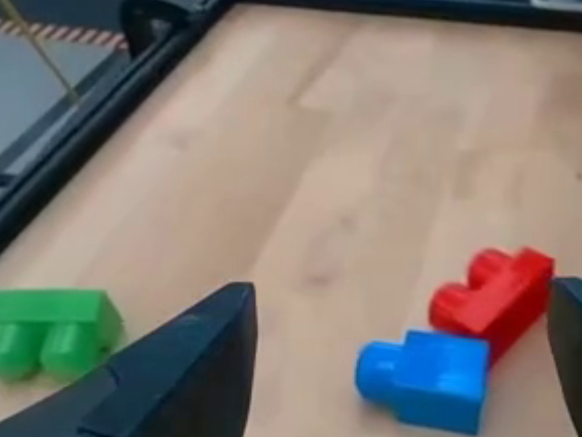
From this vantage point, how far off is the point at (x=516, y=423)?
Estimated at 29.7 cm.
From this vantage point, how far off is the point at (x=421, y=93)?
Estimated at 50.0 cm.
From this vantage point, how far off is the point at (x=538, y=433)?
Estimated at 29.2 cm.
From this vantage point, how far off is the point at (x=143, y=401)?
Estimated at 6.9 cm.
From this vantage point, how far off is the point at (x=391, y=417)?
Estimated at 30.8 cm.
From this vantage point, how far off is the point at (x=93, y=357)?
Estimated at 34.1 cm.
